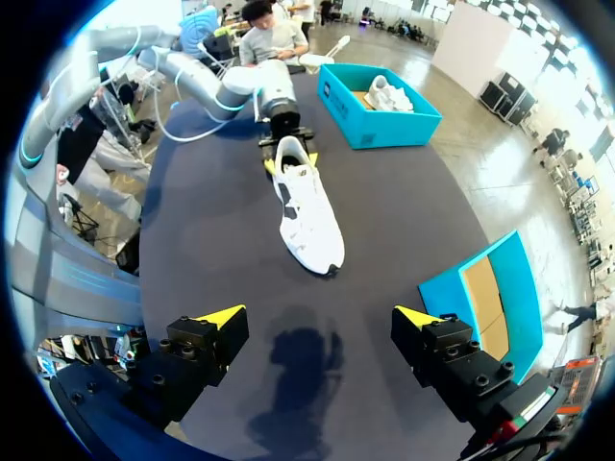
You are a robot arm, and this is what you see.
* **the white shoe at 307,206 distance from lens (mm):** 366
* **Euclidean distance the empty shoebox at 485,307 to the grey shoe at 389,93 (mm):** 737
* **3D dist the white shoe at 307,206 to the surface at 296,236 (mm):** 60
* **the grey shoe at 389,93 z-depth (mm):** 538
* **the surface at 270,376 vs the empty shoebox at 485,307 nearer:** surface at 270,376
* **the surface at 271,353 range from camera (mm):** 334
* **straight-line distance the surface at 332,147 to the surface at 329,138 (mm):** 40
